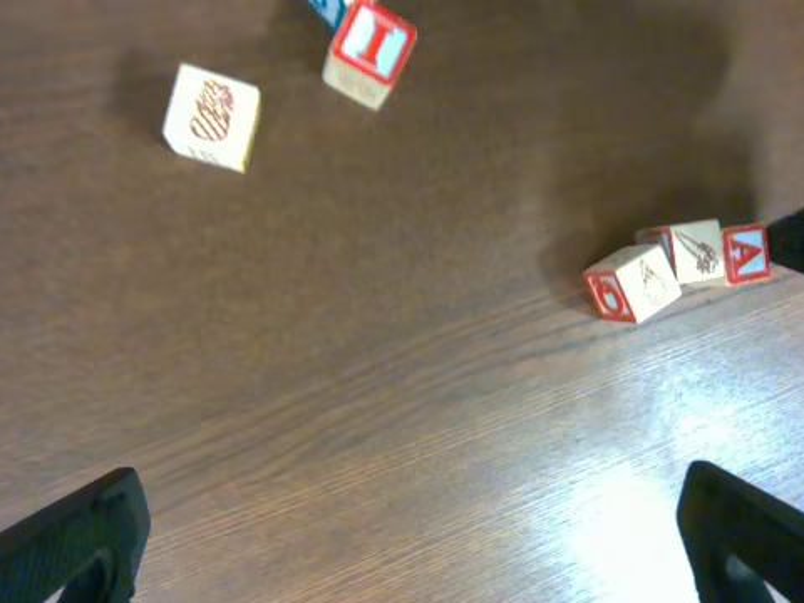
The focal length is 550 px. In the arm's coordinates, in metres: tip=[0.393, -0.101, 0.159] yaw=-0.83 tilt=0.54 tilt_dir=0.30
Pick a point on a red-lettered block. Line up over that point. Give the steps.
Red-lettered block: pixel (747, 262)
Going straight down, the gripper lands at: (326, 380)
Error right in the picture ≈ 0.219 m
Error up in the picture ≈ 0.063 m
Picture right, in the arm's axes = (cos(yaw), sin(yaw)) = (cos(-0.83), sin(-0.83)) = (0.675, -0.738)
Picture up, in the arm's axes = (-sin(yaw), cos(yaw)) = (0.738, 0.675)
Move = error right × picture right + error up × picture up = 0.219 × (0.675, -0.738) + 0.063 × (0.738, 0.675) = (0.194, -0.119) m
New position = tip + move = (0.393, -0.101) + (0.194, -0.119) = (0.587, -0.220) m
Distance to move = √(0.194² + (-0.119)²) = 0.228 m
Lined up to begin with (within 0.02 m)? 0.228 ≥ 0.02, so no
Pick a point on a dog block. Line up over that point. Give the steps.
Dog block: pixel (372, 44)
Going straight down, the gripper lands at: (326, 380)
Error right in the picture ≈ 0.014 m
Error up in the picture ≈ 0.147 m
Picture right, in the arm's axes = (cos(yaw), sin(yaw)) = (cos(-0.83), sin(-0.83)) = (0.675, -0.738)
Picture up, in the arm's axes = (-sin(yaw), cos(yaw)) = (0.738, 0.675)
Move = error right × picture right + error up × picture up = 0.014 × (0.675, -0.738) + 0.147 × (0.738, 0.675) = (0.118, 0.089) m
New position = tip + move = (0.393, -0.101) + (0.118, 0.089) = (0.511, -0.012) m
Distance to move = √(0.118² + 0.089²) = 0.148 m
Lined up to begin with (within 0.02 m)? 0.148 ≥ 0.02, so no
